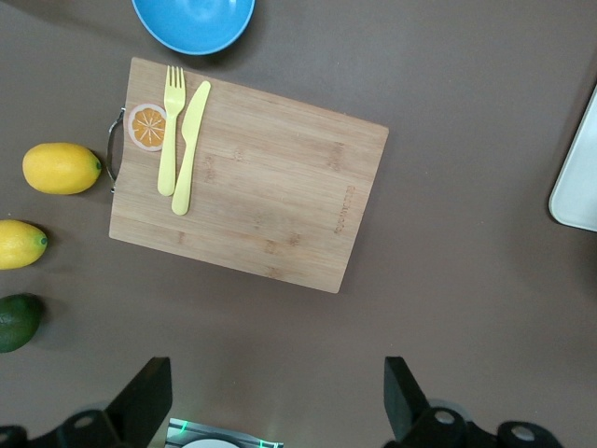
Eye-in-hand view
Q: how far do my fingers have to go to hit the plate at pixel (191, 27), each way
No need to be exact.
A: Left 119 mm, up 274 mm and forward 282 mm
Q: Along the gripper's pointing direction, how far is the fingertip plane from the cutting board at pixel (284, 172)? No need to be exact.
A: About 317 mm
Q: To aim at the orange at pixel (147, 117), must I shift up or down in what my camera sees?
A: Up
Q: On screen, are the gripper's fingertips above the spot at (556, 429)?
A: Yes
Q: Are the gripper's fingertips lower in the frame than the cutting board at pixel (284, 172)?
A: Yes
